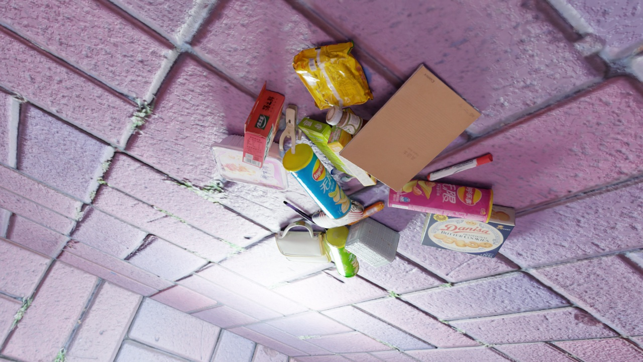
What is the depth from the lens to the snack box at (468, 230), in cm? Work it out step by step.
Opposite edges: (425, 218), (510, 233)
Actual size across the view ≈ 20.2 cm
Size in pixels = √((510 - 425)² + (233 - 218)²) = 86 px
Focal length ≈ 460 px
Depth = focal length · actual size / size in pixels = 460 · 20.2 / 86 = 108.0 cm
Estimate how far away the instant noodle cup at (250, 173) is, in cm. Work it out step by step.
Opposite edges: (213, 157), (286, 171)
Actual size across the view ≈ 17.0 cm
Size in pixels = √((286 - 213)² + (171 - 157)²) = 74 px
Depth = focal length · actual size / size in pixels = 460 · 17.0 / 74 = 105.7 cm
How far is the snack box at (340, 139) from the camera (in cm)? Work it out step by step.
Opposite edges: (346, 108), (363, 185)
Actual size across the view ≈ 15.4 cm
Size in pixels = √((363 - 346)² + (185 - 108)²) = 79 px
Depth = focal length · actual size / size in pixels = 460 · 15.4 / 79 = 89.7 cm
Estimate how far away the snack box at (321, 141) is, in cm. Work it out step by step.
Opposite edges: (302, 118), (353, 174)
Actual size across the view ≈ 15.4 cm
Size in pixels = √((353 - 302)² + (174 - 118)²) = 76 px
Depth = focal length · actual size / size in pixels = 460 · 15.4 / 76 = 93.2 cm
